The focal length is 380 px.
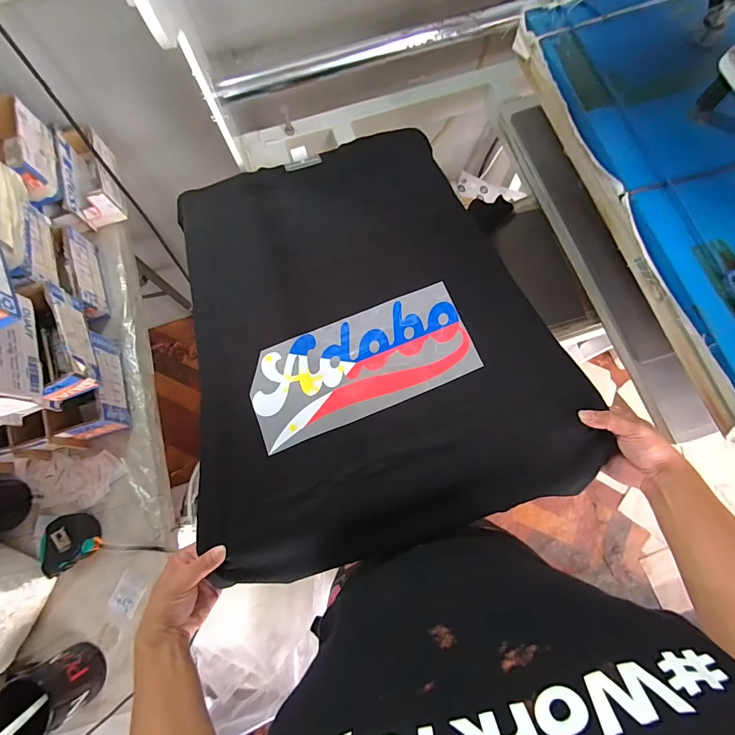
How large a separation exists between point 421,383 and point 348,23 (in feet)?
2.514

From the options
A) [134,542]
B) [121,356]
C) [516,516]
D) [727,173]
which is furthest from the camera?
[516,516]

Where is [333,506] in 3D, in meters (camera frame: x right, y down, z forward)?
(-0.043, 0.174, 0.476)

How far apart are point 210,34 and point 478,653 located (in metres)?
0.928

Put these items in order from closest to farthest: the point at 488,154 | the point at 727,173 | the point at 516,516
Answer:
the point at 727,173, the point at 488,154, the point at 516,516

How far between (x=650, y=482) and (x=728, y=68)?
1.500 feet

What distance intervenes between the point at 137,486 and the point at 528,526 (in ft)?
3.925

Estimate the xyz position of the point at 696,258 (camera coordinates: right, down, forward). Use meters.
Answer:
(0.360, -0.119, 0.416)

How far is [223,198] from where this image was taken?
0.595m

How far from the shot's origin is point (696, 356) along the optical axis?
0.417 metres

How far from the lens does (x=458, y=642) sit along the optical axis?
26.0 cm

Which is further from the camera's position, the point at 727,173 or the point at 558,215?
the point at 558,215

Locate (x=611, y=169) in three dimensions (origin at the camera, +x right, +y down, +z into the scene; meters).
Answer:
(0.292, -0.237, 0.454)

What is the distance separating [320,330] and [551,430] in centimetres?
33.5

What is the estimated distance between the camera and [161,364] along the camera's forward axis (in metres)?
1.515

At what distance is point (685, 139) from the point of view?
45.2 centimetres

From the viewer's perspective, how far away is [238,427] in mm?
496

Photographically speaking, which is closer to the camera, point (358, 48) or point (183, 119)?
point (358, 48)

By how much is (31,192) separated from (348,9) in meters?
0.673

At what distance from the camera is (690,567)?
37.9 centimetres

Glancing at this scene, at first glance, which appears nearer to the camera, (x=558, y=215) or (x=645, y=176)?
(x=645, y=176)

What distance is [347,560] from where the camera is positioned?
1.525ft

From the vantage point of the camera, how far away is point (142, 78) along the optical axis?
658 millimetres
